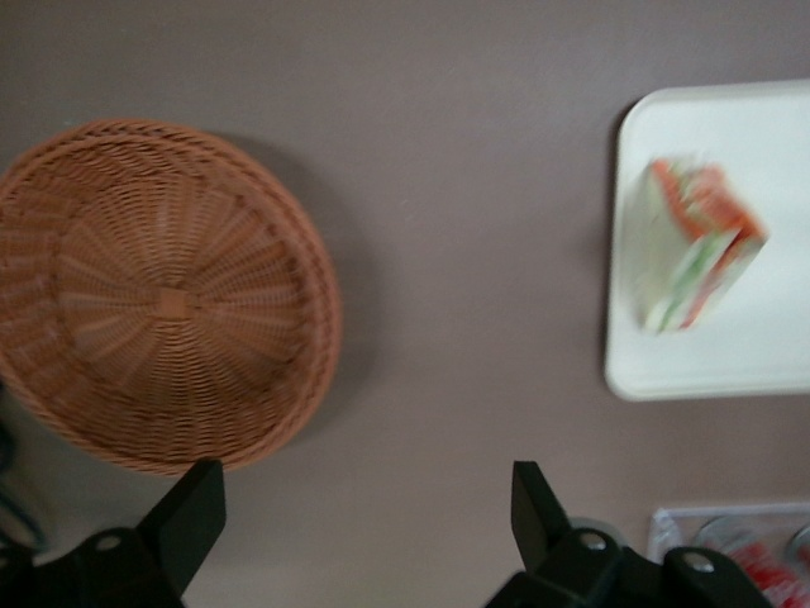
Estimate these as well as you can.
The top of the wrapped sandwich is 123 mm above the tabletop.
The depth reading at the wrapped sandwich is 312 mm.
